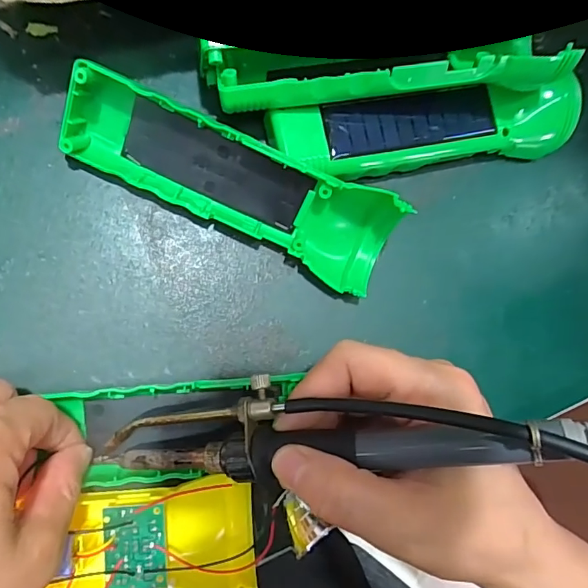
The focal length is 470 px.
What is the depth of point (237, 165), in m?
0.21
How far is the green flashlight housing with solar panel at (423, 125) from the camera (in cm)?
25.0
